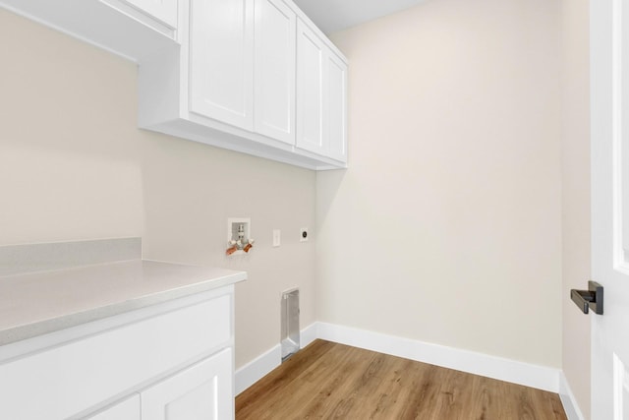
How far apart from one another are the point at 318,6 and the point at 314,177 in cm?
127

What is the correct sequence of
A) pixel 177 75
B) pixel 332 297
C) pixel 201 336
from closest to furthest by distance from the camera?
pixel 201 336 < pixel 177 75 < pixel 332 297

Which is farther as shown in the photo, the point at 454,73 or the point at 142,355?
the point at 454,73

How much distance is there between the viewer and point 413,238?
7.19ft

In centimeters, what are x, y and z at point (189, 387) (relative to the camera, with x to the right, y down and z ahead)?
(-34, 47, 80)

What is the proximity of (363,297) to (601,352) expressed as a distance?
5.94ft

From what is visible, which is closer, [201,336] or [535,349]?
[201,336]

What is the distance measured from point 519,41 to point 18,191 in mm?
2608

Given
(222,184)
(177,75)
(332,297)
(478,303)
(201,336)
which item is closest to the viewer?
(201,336)

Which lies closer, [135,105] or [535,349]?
[135,105]

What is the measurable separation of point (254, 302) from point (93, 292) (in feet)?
4.00

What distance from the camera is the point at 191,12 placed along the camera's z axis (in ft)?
3.84

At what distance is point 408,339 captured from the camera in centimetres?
219

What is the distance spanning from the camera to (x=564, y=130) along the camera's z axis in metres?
1.67

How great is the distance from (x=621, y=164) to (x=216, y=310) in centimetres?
101

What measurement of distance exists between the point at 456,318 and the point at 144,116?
7.12ft

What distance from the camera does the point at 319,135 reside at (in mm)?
2059

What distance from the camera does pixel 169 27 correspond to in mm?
1104

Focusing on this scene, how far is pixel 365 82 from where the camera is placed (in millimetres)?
2383

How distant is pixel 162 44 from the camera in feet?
3.81

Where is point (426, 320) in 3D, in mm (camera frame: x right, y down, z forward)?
(795, 785, 2137)

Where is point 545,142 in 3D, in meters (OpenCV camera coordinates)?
(1.39, -0.41, 1.79)

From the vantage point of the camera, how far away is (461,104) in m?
2.03
